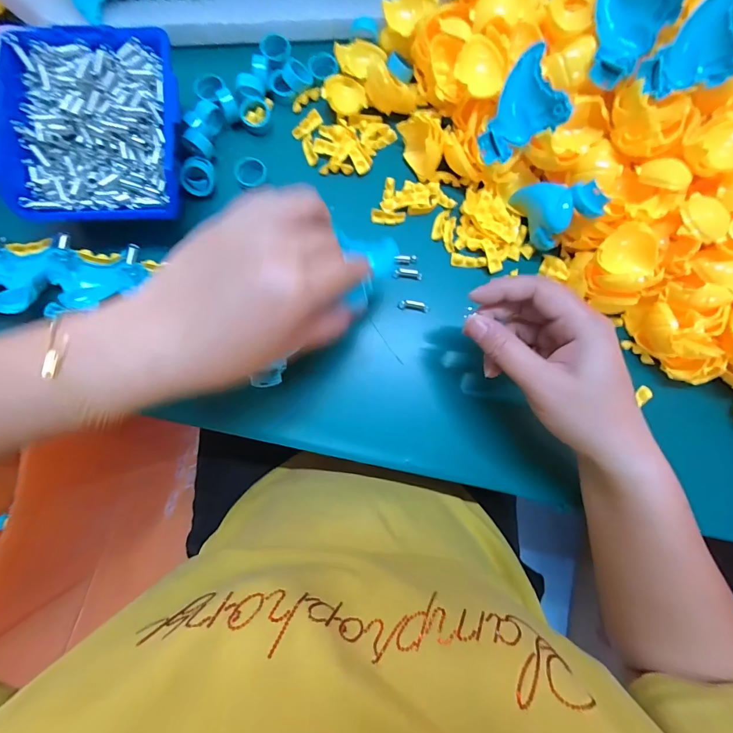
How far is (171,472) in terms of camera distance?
2.251ft

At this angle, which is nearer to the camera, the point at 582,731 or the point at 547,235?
the point at 582,731

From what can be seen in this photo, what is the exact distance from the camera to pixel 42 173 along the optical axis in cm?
28.8

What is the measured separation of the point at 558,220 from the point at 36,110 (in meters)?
0.408

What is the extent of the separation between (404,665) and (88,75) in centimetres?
44.0

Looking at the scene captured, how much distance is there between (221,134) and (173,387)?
26.7 cm

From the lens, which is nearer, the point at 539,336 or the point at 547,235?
the point at 539,336

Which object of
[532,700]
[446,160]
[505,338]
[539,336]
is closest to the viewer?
[532,700]

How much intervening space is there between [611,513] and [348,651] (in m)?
0.191

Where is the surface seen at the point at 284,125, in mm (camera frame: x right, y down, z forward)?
(-75, -221, 352)

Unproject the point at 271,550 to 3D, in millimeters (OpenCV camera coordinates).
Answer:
(-66, 128, 269)

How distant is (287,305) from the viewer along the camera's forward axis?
0.186 m

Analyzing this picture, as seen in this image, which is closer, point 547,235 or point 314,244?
point 314,244

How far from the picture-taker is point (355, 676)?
18.3cm

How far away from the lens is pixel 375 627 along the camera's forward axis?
22.0 cm

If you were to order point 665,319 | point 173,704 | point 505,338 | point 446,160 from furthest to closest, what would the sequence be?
point 446,160, point 665,319, point 505,338, point 173,704

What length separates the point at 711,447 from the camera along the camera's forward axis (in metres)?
0.343

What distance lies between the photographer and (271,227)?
187mm

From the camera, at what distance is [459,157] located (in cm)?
32.6

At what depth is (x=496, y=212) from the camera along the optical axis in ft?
1.102

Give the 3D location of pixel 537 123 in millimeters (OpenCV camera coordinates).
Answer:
(137, -195, 306)

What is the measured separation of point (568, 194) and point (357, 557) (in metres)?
0.317

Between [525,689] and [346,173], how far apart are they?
37.7 cm
